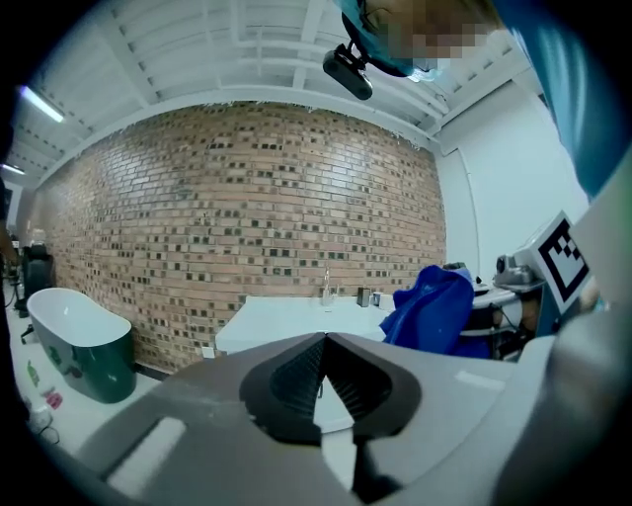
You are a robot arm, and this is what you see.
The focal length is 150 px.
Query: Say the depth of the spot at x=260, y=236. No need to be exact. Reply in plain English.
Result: In this image, the depth of the spot at x=260, y=236 is roughly 0.90 m.
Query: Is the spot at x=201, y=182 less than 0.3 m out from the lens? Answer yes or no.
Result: No.
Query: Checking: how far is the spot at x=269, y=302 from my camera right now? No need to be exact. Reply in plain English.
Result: The camera sees the spot at x=269, y=302 at a depth of 0.85 m.
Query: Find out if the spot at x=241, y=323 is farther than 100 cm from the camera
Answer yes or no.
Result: No.
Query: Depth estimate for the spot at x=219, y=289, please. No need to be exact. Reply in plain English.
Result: In camera coordinates, the spot at x=219, y=289 has a depth of 0.83 m.
